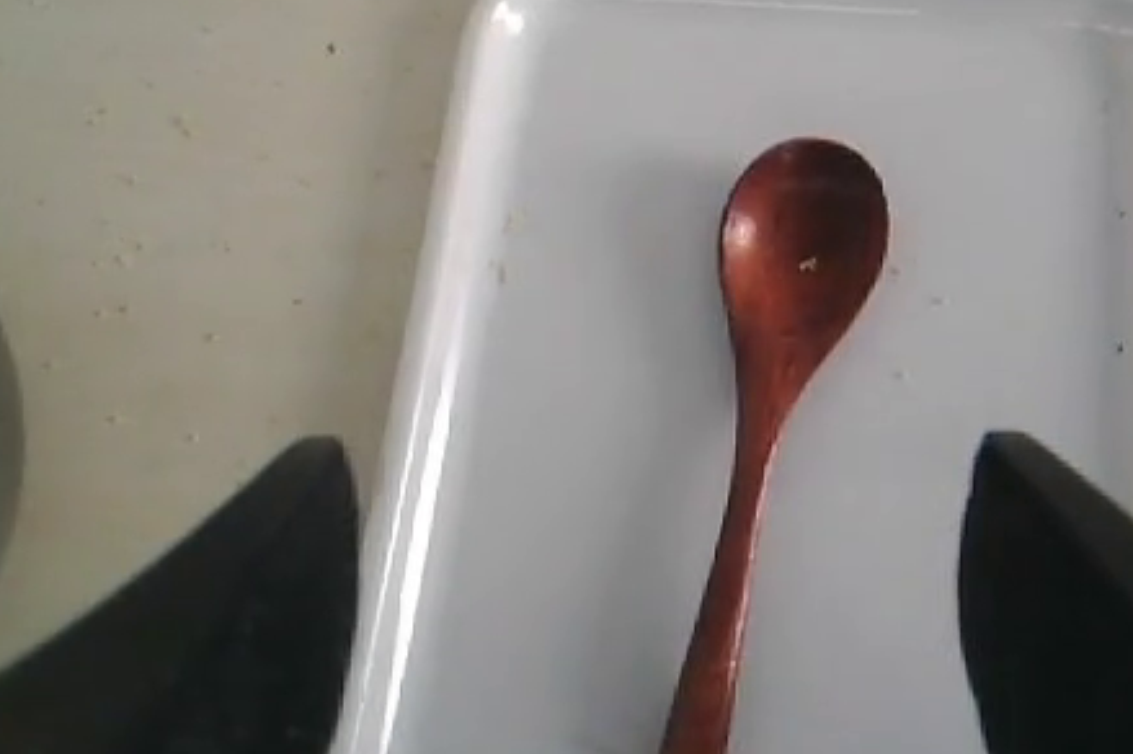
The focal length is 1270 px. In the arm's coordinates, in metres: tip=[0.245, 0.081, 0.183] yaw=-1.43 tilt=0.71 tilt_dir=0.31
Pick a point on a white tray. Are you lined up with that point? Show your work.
White tray: pixel (597, 145)
Where the gripper would land if it went straight down: (766, 609)
Gap right in the picture ≈ -0.044 m
Gap up in the picture ≈ 0.118 m
Picture right, in the arm's axes = (cos(yaw), sin(yaw)) = (cos(-1.43), sin(-1.43)) = (0.140, -0.990)
Picture up, in the arm's axes = (-sin(yaw), cos(yaw)) = (0.990, 0.140)
Move = gap right · picture right + gap up · picture up = -0.044 · (0.140, -0.990) + 0.118 · (0.990, 0.140) = (0.111, 0.060) m
Goal = tip + move = (0.245, 0.081) + (0.111, 0.060) = (0.356, 0.141) m
Distance to move = √(0.111² + 0.060²) = 0.126 m
Lined up (within 0.02 m)? 0.126 ≥ 0.02, so no
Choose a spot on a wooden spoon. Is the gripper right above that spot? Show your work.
Wooden spoon: pixel (788, 272)
Where the gripper would land if it went straight down: (766, 609)
Gap right in the picture ≈ 0.007 m
Gap up in the picture ≈ 0.079 m
Picture right, in the arm's axes = (cos(yaw), sin(yaw)) = (cos(-1.43), sin(-1.43)) = (0.140, -0.990)
Picture up, in the arm's axes = (-sin(yaw), cos(yaw)) = (0.990, 0.140)
Move = gap right · picture right + gap up · picture up = 0.007 · (0.140, -0.990) + 0.079 · (0.990, 0.140) = (0.079, 0.004) m
Goal = tip + move = (0.245, 0.081) + (0.079, 0.004) = (0.324, 0.085) m
Distance to move = √(0.079² + 0.004²) = 0.079 m
Lined up (within 0.02 m)? 0.079 ≥ 0.02, so no
